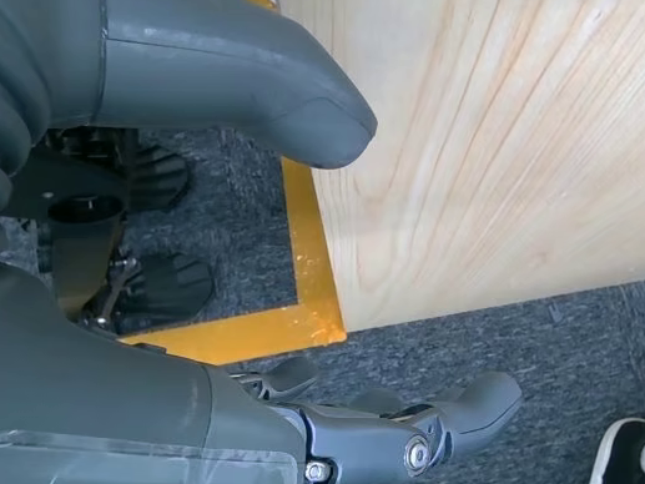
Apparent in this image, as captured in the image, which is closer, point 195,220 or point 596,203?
point 596,203

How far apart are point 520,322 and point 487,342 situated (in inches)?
2.22

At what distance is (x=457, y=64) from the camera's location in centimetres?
17.8

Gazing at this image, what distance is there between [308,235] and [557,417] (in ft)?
1.394

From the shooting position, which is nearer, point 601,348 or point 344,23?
point 344,23

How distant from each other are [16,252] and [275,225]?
0.350 meters

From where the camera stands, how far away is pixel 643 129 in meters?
0.245

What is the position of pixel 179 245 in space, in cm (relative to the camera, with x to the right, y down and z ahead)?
(-20.0, 0.5, 78.5)

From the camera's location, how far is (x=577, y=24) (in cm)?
16.5

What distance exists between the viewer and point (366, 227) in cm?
32.8

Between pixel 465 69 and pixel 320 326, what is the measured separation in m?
0.590

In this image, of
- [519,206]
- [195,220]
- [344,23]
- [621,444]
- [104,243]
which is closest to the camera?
[344,23]

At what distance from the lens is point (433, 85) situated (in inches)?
7.42

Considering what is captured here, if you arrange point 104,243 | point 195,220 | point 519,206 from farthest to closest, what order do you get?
point 195,220 > point 104,243 > point 519,206

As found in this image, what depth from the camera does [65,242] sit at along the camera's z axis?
1.466 feet

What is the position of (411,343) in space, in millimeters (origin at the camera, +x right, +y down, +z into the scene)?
(123, 140, 730)

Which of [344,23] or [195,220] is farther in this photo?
[195,220]

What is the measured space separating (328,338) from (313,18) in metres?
0.617

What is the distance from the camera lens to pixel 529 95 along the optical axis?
0.663ft

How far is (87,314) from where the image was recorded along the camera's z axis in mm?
692

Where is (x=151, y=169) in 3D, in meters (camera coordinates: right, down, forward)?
(-0.240, -0.103, 0.794)

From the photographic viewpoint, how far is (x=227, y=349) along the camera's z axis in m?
0.743

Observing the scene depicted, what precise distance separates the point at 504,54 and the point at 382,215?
0.144m
